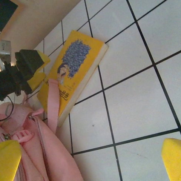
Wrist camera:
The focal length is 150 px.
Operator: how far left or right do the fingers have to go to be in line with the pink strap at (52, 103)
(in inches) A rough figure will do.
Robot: Left: 3 in
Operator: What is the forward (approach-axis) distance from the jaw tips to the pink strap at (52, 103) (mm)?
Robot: 218 mm
